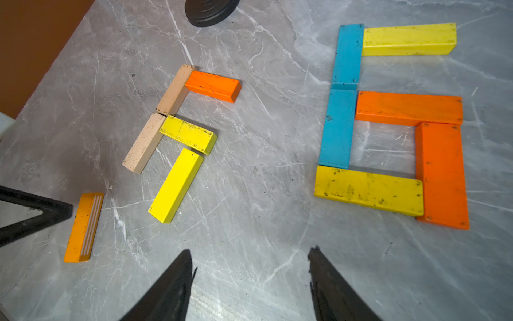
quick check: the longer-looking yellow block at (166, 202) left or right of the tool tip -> left
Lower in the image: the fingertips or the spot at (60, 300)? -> the spot at (60, 300)
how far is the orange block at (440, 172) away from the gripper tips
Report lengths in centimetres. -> 18.7 cm
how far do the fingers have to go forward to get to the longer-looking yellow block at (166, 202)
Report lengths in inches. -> 4.7 in
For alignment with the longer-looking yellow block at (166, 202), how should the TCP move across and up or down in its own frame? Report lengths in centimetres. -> left 11.0 cm, down 6.4 cm
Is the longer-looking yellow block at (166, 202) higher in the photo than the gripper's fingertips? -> yes
